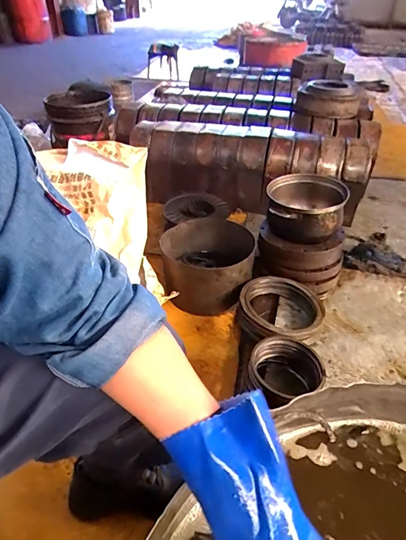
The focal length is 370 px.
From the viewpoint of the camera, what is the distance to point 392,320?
100.6 cm

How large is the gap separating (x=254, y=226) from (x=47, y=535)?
110.8 cm

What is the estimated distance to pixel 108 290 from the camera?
33.4 cm

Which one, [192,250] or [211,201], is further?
[211,201]

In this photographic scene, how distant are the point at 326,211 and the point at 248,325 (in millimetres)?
349

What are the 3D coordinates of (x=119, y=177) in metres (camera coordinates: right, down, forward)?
(-0.229, -0.255, 1.025)

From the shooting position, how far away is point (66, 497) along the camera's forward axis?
680 mm

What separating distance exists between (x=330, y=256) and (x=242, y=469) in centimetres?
78.2

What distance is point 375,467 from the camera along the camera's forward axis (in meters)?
0.445

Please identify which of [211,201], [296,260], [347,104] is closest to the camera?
[296,260]

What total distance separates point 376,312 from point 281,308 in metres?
0.265

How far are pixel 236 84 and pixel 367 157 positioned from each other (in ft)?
4.975

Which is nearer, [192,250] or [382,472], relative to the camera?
[382,472]

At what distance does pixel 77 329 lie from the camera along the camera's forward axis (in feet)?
1.082

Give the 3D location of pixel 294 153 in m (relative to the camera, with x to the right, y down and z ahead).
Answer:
(0.328, -0.418, 1.342)

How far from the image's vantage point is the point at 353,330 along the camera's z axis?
0.975 meters

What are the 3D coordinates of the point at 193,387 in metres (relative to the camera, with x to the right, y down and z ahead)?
(-0.009, 0.109, 0.345)

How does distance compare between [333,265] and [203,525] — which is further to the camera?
[333,265]

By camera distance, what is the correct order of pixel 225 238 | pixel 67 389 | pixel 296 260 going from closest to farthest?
1. pixel 67 389
2. pixel 296 260
3. pixel 225 238

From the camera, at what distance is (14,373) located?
0.395 metres

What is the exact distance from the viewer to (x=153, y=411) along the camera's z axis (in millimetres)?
332

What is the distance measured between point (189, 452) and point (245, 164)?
121.1 cm

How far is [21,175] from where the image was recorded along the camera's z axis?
257 mm
